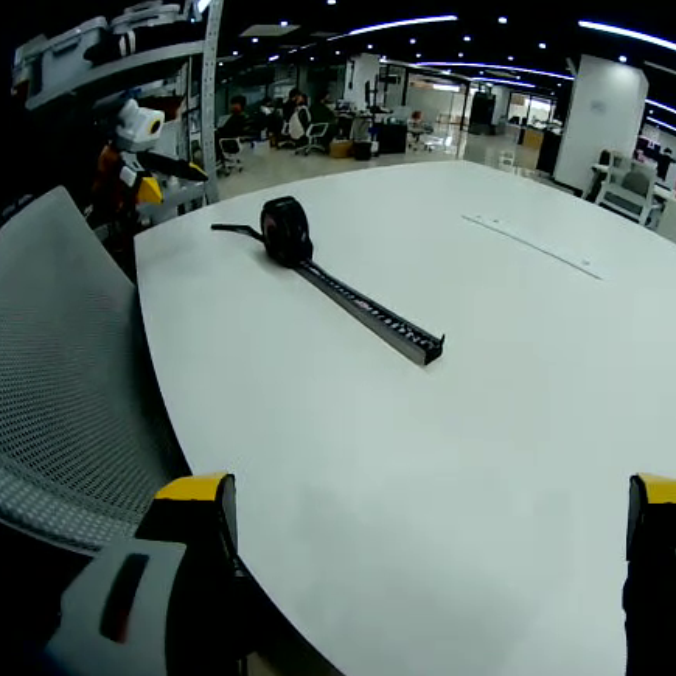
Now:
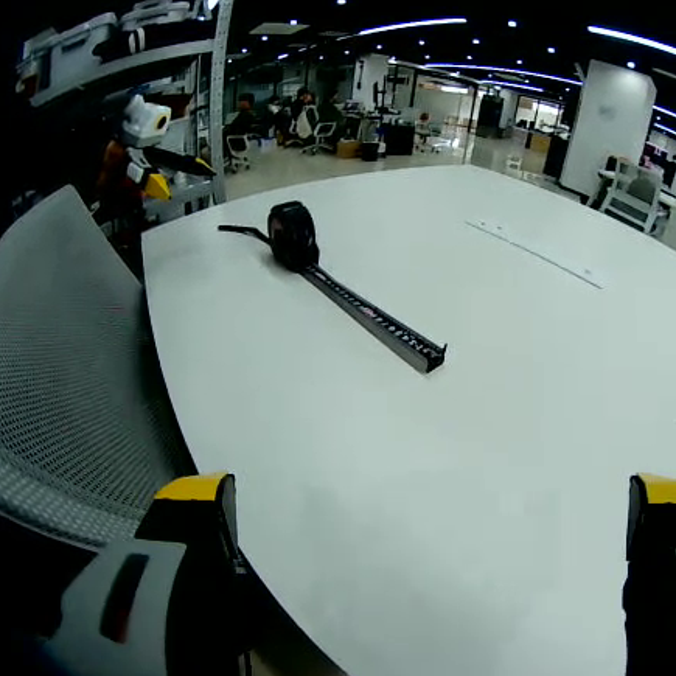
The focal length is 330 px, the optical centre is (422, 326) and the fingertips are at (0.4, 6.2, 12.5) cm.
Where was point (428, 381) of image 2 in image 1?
[426, 375]
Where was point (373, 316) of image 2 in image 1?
[369, 309]
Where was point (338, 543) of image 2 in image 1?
[338, 543]
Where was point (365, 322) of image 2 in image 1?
[361, 316]
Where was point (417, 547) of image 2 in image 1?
[419, 547]
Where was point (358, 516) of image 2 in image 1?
[358, 515]
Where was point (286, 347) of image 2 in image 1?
[281, 343]
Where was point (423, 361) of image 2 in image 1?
[421, 353]
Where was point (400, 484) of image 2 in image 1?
[400, 481]
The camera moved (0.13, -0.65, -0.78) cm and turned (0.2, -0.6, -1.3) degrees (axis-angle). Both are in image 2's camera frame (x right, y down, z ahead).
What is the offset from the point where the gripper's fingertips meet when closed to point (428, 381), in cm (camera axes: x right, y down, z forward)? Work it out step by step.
Same point in image 1: (426, 375)
Lens distortion: small
Corrected for the turn = (426, 375) rotated by (-0.2, 0.6, 1.3) degrees = (428, 376)
Shift in y = 376 − 381 = -5 px, too small to triangulate
Depth by eye ≈ 31.0 cm
Right of the camera = (x − centre x) × depth ÷ focal length = (428 − 422) × 31.0 ÷ 330 = 0.6 cm
Down from the camera = (y − centre y) × depth ÷ focal length = (381 − 326) × 31.0 ÷ 330 = 5.2 cm
Offset = (right, down, depth) − fingertips = (0.6, 5.2, 31.0) − (0.4, 6.2, 12.5) = (0.2, -1.0, 18.5) cm
Between the fingers? no
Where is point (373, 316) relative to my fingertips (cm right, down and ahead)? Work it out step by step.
Same point in image 1: (369, 309)
Lens distortion: small
Corrected for the turn = (369, 309) rotated by (-0.2, 0.6, 1.3) degrees = (373, 309)
Shift in y = 309 − 316 = -7 px, too small to triangulate
Depth by eye ≈ 35.6 cm
Right of the camera = (x − centre x) × depth ÷ focal length = (373 − 422) × 35.6 ÷ 330 = -5.3 cm
Down from the camera = (y − centre y) × depth ÷ focal length = (316 − 326) × 35.6 ÷ 330 = -1.1 cm
Offset = (right, down, depth) − fingertips = (-5.3, -1.1, 35.6) − (0.4, 6.2, 12.5) = (-5.7, -7.3, 23.1) cm
Between the fingers? no
